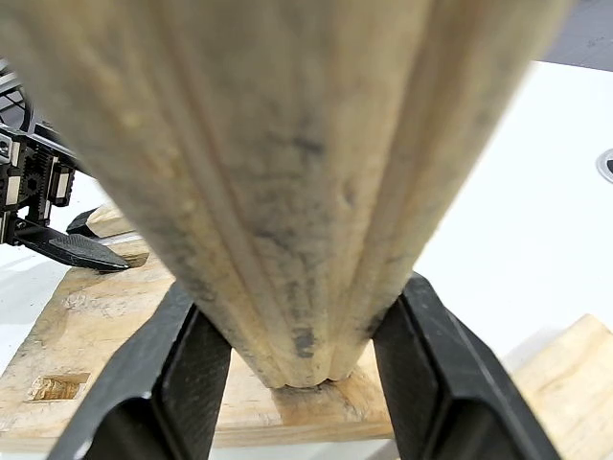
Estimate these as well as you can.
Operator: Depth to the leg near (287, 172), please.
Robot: 37 mm
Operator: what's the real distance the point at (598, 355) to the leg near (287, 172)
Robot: 155 mm
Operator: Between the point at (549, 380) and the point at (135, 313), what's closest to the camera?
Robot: the point at (549, 380)
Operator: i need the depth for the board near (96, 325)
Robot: 175 mm
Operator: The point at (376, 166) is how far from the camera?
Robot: 39 mm
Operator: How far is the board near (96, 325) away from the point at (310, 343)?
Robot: 166 mm
